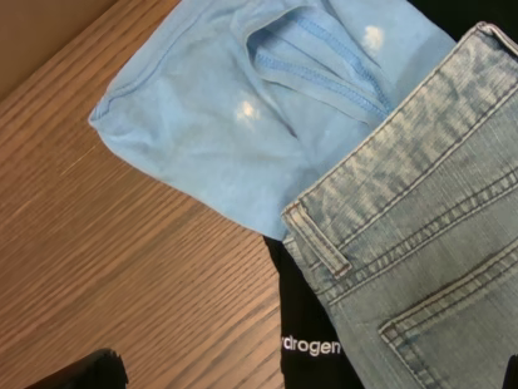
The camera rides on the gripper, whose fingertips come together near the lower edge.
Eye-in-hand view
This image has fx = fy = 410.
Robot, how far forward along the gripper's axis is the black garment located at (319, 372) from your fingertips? That'd be 12.5 centimetres.
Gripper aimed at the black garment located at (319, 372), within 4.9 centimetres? nope
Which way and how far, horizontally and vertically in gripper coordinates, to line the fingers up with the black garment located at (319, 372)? It's 0.3 centimetres right and 12.3 centimetres down in the gripper's frame.
